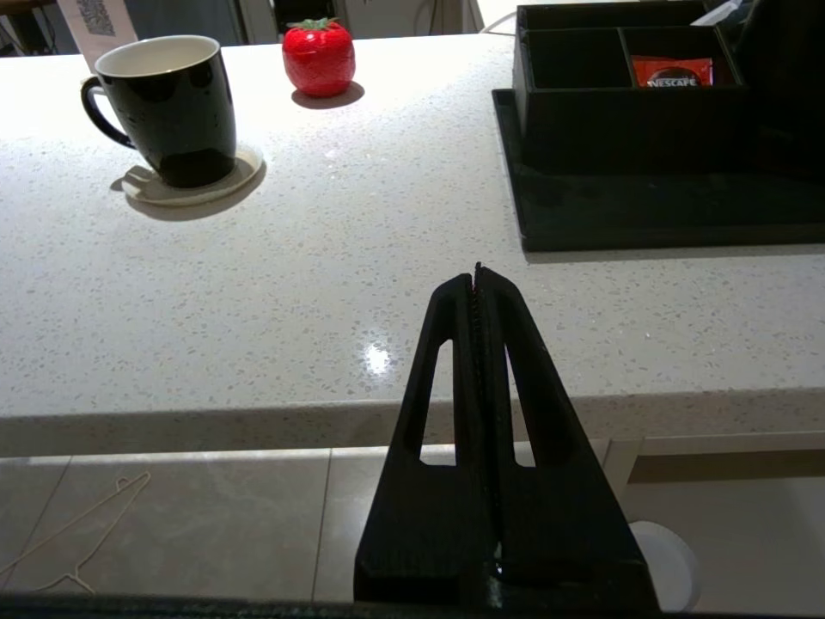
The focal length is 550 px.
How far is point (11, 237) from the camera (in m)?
0.41
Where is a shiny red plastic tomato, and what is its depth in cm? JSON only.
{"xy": [318, 48], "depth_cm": 53.6}
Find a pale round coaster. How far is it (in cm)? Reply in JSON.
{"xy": [146, 187], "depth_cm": 45.1}
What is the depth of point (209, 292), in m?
0.35
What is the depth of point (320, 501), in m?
1.14
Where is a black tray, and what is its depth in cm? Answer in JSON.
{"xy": [616, 211], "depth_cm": 38.2}
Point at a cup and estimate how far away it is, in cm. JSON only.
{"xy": [161, 78], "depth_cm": 38.0}
